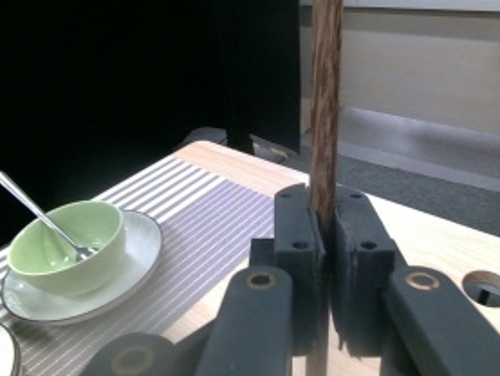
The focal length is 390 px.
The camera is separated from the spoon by 18.6 inches.
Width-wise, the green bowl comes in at 4.8 inches.
